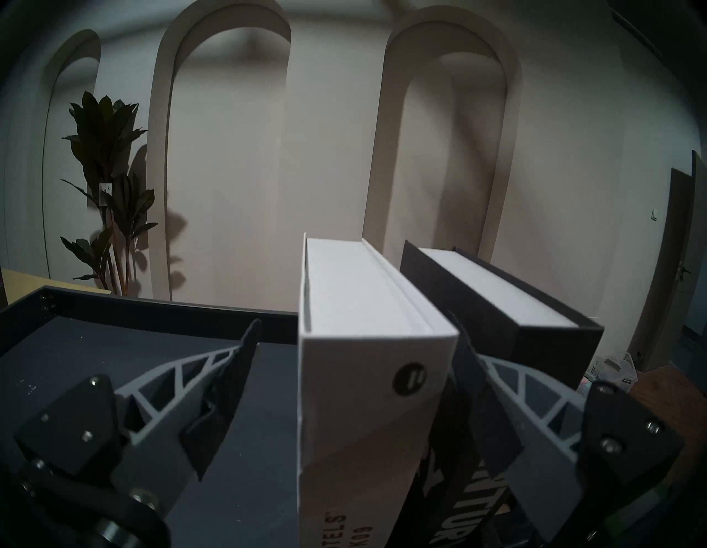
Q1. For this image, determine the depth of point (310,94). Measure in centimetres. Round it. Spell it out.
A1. One hundred thirty centimetres

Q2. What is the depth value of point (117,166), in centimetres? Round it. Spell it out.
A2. One hundred thirty-three centimetres

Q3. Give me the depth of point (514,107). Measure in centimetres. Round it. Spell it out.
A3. One hundred thirty-seven centimetres

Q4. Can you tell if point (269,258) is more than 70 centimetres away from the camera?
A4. Yes

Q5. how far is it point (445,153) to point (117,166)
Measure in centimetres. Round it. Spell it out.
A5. One hundred ninety-five centimetres

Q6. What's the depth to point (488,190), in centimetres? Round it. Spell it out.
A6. One hundred sixty-three centimetres

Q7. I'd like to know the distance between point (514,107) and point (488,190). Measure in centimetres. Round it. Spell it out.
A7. Fifty-one centimetres

